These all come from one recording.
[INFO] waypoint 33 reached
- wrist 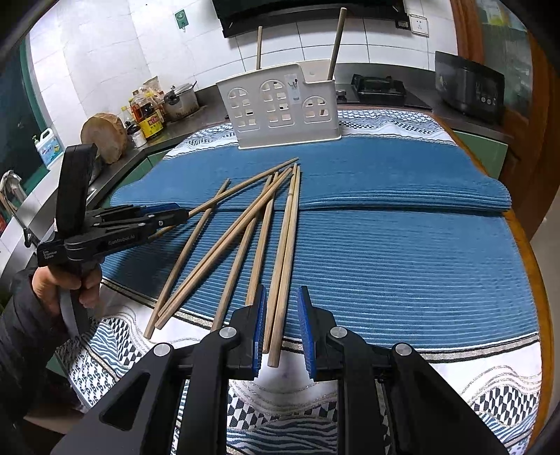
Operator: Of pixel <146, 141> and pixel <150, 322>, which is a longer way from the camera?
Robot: Pixel <146, 141>, it's more distant.
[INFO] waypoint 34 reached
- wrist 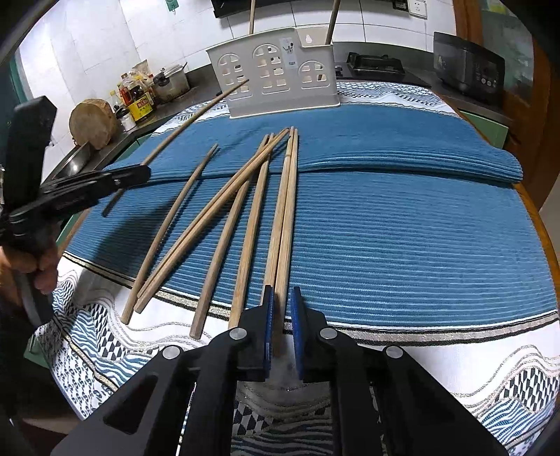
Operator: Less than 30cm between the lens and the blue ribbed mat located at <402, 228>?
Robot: Yes.
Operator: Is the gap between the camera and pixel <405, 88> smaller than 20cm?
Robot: No.
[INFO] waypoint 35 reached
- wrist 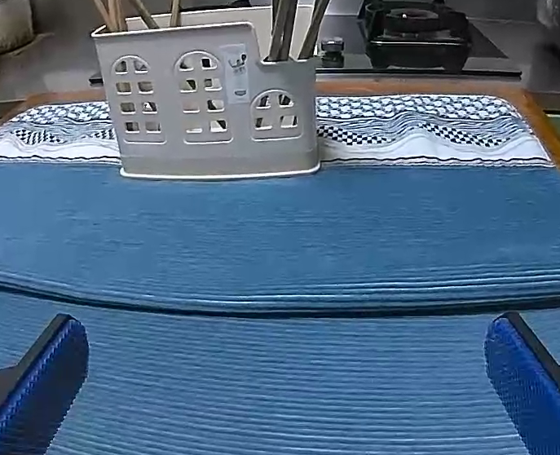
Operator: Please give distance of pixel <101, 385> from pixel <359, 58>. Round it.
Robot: Looks like 71cm.
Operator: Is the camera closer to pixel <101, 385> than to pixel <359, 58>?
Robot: Yes.
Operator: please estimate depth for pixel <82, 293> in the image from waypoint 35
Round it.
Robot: Roughly 34cm from the viewpoint.
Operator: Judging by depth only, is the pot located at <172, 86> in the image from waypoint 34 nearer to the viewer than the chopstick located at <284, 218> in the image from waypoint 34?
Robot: No.
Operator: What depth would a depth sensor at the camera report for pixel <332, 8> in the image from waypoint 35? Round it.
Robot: 112cm, roughly.
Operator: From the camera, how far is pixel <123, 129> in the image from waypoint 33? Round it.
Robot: 74cm, roughly.
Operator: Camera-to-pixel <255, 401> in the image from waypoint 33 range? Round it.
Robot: Depth: 12cm.
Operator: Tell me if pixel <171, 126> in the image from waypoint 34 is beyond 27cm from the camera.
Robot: Yes.
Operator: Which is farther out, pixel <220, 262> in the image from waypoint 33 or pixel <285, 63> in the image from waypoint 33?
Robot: Pixel <285, 63> in the image from waypoint 33 sits farther back.
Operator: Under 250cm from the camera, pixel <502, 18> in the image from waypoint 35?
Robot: Yes.
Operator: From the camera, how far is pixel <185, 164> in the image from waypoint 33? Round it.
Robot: Approximately 41cm.
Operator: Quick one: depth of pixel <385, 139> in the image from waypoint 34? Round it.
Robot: I'd say 20cm.
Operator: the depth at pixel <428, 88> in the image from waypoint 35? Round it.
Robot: I'd estimate 67cm.
